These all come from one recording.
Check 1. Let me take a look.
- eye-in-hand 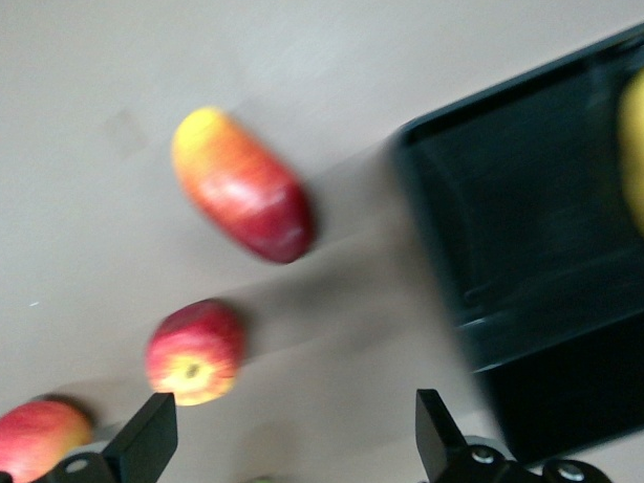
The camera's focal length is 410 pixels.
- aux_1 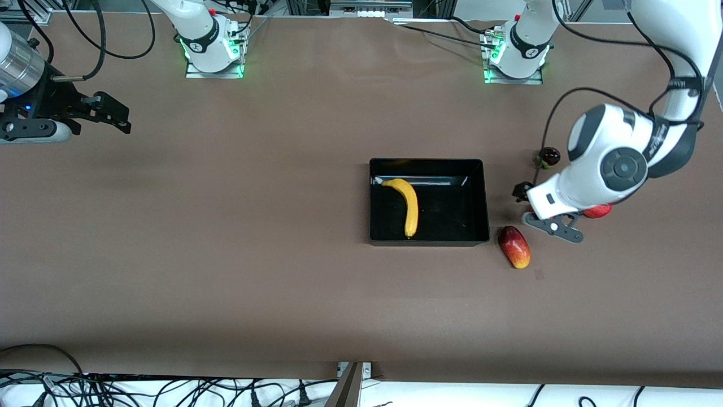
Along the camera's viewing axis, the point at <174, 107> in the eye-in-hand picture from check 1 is 295mm out.
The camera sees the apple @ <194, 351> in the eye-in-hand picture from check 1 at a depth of 278mm.
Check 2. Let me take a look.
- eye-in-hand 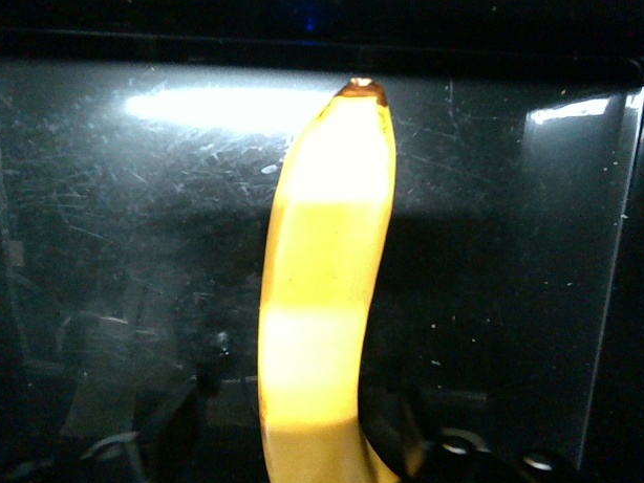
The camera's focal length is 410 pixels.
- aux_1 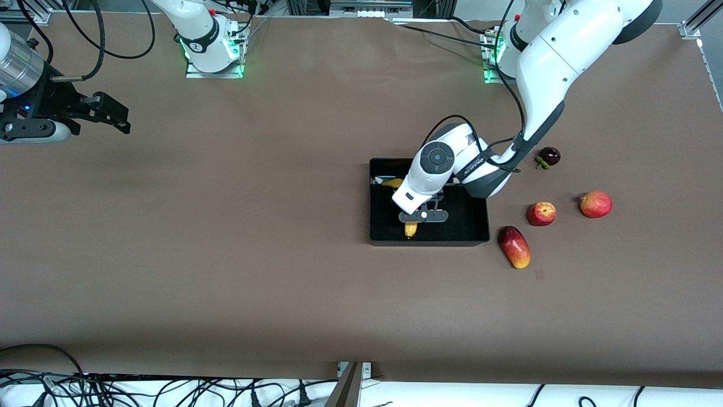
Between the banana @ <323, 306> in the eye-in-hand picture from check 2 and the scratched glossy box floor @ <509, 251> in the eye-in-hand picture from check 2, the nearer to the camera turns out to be the banana.
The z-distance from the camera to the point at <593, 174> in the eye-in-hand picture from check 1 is 313mm.
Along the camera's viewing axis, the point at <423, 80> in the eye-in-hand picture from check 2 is 141mm out.
